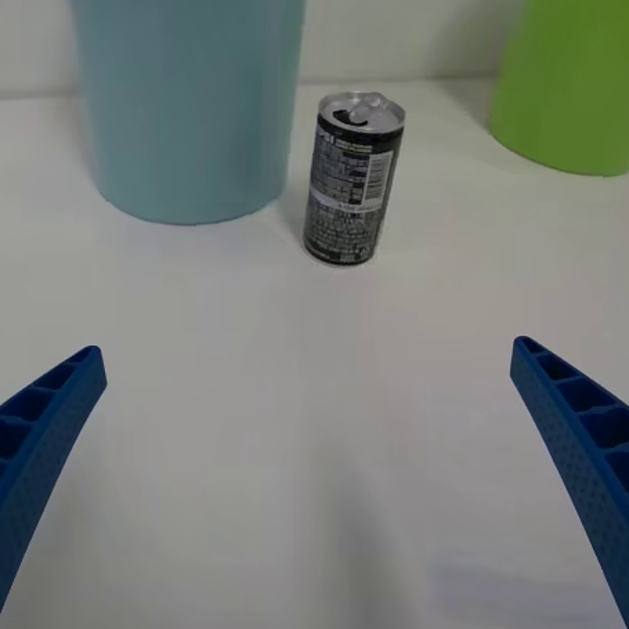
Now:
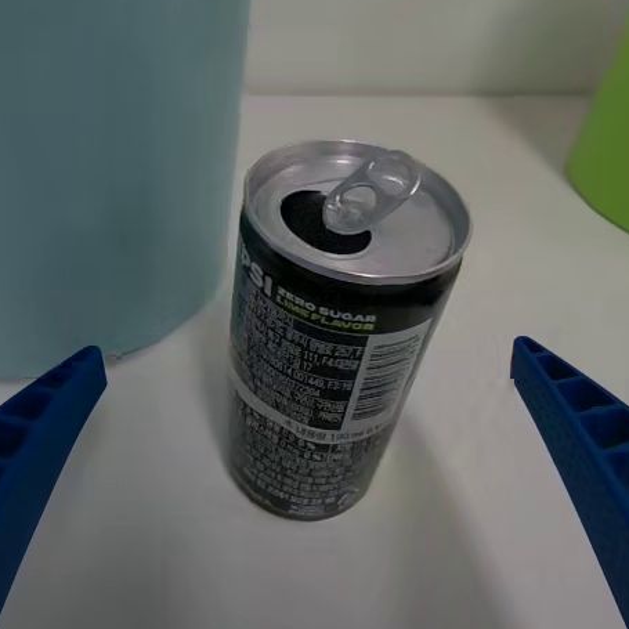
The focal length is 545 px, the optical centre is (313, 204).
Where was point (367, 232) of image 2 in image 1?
[365, 121]
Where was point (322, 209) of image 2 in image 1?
[348, 115]
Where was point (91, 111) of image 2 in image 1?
[248, 84]
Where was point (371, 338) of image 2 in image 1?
[370, 156]
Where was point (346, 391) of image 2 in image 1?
[362, 183]
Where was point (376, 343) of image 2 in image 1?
[373, 158]
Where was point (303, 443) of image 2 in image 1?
[345, 214]
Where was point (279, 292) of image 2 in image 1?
[337, 140]
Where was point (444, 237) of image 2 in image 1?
[395, 120]
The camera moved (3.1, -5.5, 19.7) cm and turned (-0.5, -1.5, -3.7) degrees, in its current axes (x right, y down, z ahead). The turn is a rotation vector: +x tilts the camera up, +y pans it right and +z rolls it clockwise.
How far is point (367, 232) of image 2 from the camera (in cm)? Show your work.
Same point in image 1: (365, 121)
Lens distortion: small
With the camera's turn undone = (365, 121) rotated by (0.5, 1.5, 3.7) degrees = (385, 120)
Disparity in y = 120 − 232 = -112 px
Pixels from centre = 120 − 204 = -84 px
Depth = (focal length × move down − pixels from centre × move ahead) / disparity = (545 × (-5.5) − (-84) × 19.7) / (-112) = (-2997.5 − (-1654.8)) / (-112) = -1342.7 / (-112) = 12.0 cm
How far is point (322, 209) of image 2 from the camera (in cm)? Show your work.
Same point in image 1: (348, 115)
Lens distortion: small
With the camera's turn undone = (348, 115) rotated by (0.5, 1.5, 3.7) degrees = (368, 113)
Disparity in y = 113 − 209 = -96 px
Pixels from centre = 113 − 204 = -91 px
Depth = (focal length × move down − pixels from centre × move ahead) / disparity = (545 × (-5.5) − (-91) × 19.7) / (-96) = (-2997.5 − (-1792.7)) / (-96) = -1204.8 / (-96) = 12.5 cm
